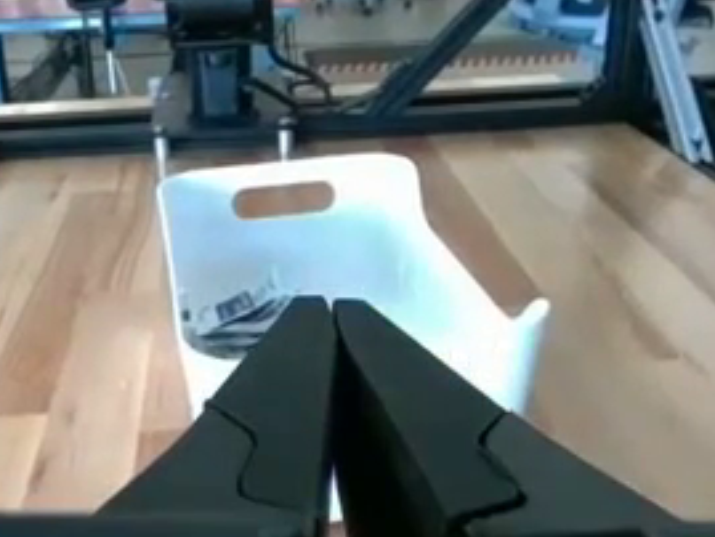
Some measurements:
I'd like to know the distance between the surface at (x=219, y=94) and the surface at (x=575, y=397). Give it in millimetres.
approximately 434 mm
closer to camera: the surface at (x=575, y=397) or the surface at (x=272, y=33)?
the surface at (x=575, y=397)
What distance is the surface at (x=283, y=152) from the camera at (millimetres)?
approximately 718 mm
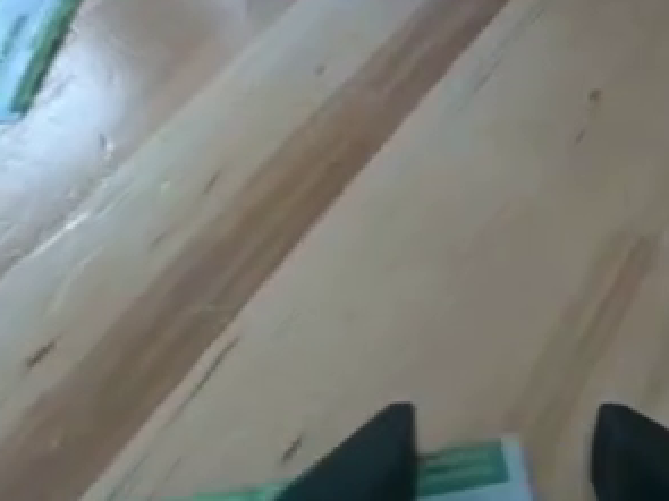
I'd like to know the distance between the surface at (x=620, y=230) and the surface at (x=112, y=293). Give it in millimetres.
approximately 85 mm
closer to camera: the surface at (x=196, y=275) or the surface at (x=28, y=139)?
the surface at (x=196, y=275)
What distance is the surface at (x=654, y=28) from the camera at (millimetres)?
approximately 140 mm
